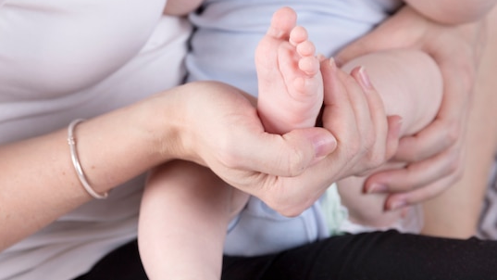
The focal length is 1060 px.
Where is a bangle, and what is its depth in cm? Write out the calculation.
Location: (78, 162)
Endpoints: (68, 124), (93, 197)
Apparent size = √((93 − 68)² + (197 − 124)²) = 77 px
Physical size ≈ 5.8 cm
Depth = focal length × physical size / apparent size = 1060 × 5.8 / 77 = 79.8 cm
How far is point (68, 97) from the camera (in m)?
0.860
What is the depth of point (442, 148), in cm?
92.7
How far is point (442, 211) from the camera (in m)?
1.111
